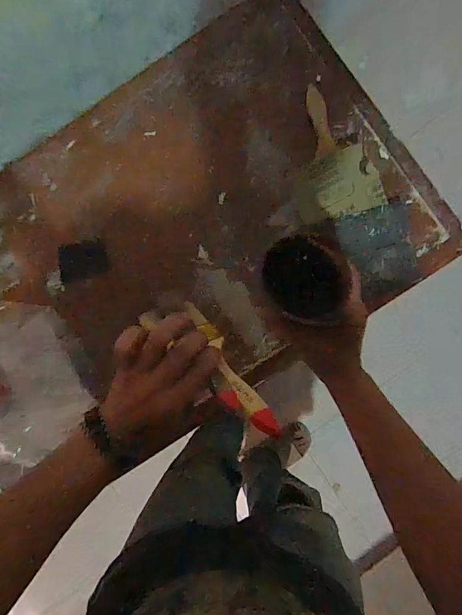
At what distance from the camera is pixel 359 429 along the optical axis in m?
0.38

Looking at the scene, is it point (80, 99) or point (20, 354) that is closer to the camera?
point (20, 354)

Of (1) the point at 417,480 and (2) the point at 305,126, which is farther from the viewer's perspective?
(2) the point at 305,126

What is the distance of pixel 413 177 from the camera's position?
53.0cm

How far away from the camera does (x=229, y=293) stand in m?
0.54

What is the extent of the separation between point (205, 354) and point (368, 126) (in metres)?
0.43

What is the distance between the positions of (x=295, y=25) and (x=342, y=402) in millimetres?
550

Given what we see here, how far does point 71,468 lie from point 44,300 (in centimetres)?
32.1

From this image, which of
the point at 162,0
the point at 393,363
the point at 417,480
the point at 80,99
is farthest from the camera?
the point at 393,363

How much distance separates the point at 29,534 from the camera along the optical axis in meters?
0.29

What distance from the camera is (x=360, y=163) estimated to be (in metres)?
0.51

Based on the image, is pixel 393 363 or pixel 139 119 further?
pixel 393 363

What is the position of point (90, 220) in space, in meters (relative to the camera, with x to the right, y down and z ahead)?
(-0.218, -0.136, 0.568)

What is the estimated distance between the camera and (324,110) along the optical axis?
535 mm

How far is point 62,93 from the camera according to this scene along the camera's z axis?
0.74 metres

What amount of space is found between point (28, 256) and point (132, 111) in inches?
10.97

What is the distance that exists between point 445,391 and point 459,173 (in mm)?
864

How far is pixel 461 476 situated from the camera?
1.20m

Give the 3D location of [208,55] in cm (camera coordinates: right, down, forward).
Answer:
(-3.6, -39.5, 57.1)

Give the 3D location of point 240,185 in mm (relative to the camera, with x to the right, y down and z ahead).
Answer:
(14, -184, 549)

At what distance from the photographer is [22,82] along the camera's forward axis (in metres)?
0.69

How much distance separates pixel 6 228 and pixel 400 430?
613 millimetres

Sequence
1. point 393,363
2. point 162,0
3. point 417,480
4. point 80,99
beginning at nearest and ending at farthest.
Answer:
point 417,480
point 162,0
point 80,99
point 393,363
